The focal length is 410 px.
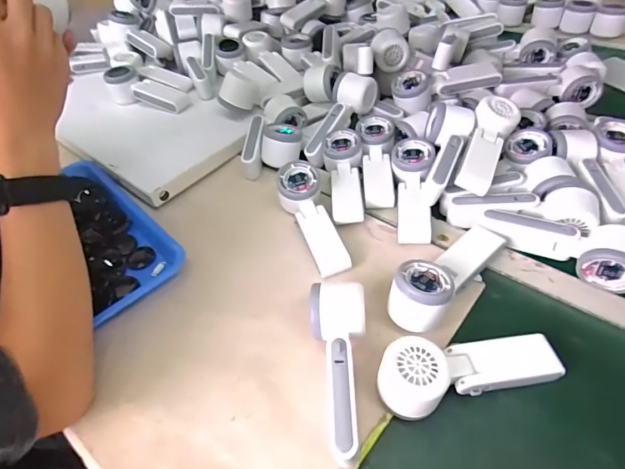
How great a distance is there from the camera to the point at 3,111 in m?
0.344

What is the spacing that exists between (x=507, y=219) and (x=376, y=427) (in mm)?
282

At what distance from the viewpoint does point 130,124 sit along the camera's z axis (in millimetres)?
763

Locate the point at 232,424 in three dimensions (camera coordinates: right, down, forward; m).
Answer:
(-0.073, 0.175, 0.375)

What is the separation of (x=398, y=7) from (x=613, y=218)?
55.6 centimetres

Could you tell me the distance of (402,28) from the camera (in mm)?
797

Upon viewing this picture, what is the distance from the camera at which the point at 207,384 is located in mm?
408

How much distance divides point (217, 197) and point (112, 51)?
0.475 m

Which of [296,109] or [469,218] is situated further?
[296,109]

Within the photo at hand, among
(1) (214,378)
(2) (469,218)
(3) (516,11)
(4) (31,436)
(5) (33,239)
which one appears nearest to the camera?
(4) (31,436)

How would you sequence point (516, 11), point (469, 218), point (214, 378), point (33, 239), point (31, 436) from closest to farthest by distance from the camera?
point (31, 436)
point (33, 239)
point (214, 378)
point (469, 218)
point (516, 11)

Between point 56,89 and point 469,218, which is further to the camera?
point 469,218

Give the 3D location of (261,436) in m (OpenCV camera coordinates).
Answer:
(-0.046, 0.182, 0.367)

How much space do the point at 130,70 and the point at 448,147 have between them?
615 millimetres

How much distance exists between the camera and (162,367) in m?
0.432

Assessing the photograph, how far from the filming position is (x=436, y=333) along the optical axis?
41.2 cm

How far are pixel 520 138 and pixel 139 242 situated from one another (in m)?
0.548

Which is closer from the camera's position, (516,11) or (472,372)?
(472,372)

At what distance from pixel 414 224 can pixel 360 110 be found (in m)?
0.250

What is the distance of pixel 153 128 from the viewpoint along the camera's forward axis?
772 mm

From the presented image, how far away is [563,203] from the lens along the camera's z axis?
0.487 m

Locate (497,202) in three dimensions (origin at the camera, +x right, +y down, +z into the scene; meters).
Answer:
(0.226, -0.039, 0.497)

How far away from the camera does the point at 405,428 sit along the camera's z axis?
36.4 cm
